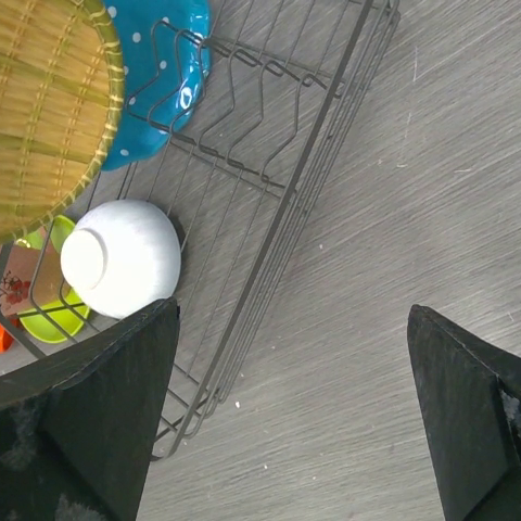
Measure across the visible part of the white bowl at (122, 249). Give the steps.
Real size ≈ 10.5 cm
Edge pixels: (68, 282), (175, 232)
Size in pixels = √((175 − 68)² + (282 − 232)²) = 118 px
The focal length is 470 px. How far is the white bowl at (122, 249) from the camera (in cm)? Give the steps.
Depth = focal length × real size ÷ size in pixels = 470 × 10.5 ÷ 118 = 41.8 cm
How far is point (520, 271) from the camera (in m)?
0.341
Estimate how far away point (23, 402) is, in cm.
7.1
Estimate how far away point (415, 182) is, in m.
0.375
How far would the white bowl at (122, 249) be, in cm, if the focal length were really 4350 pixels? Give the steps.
Depth = focal length × real size ÷ size in pixels = 4350 × 10.5 ÷ 118 = 387.1 cm
